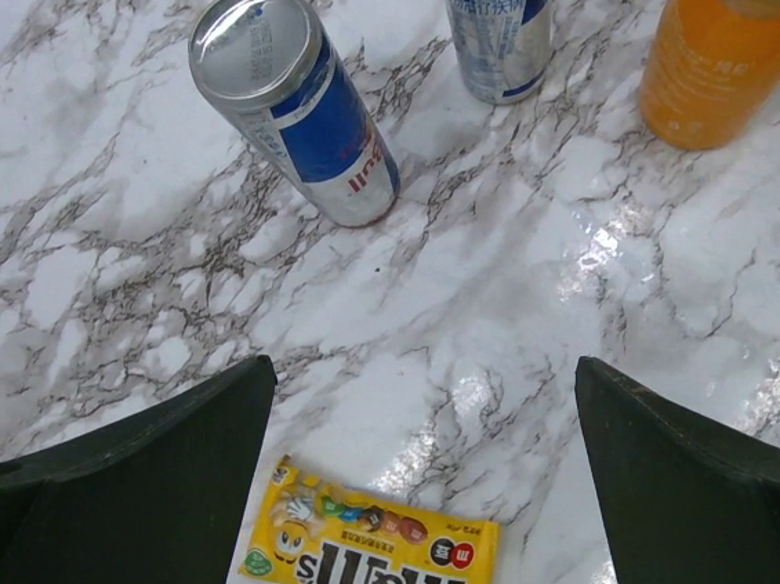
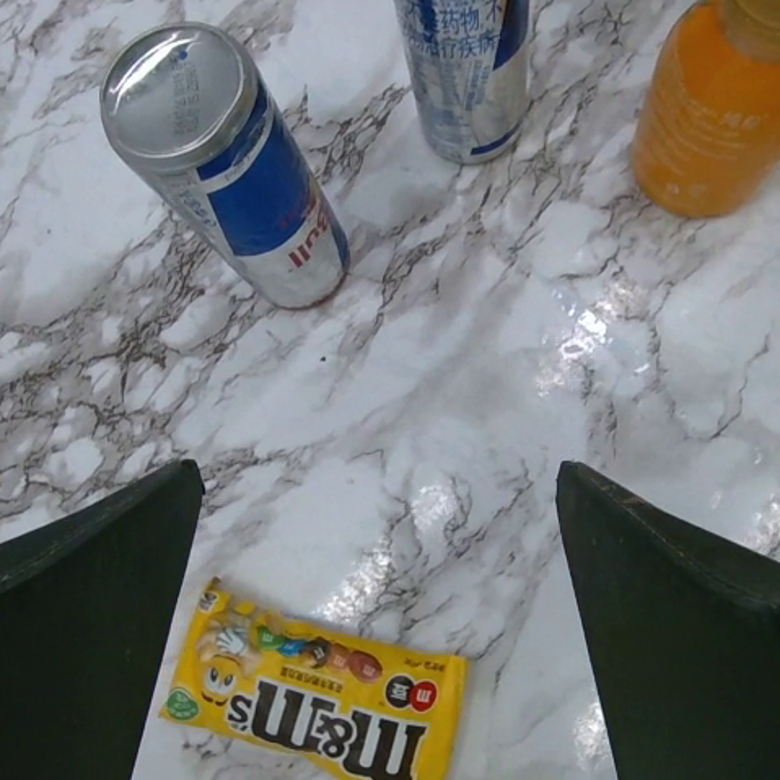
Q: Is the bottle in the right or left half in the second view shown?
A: right
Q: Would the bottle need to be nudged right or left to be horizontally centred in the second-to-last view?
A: left
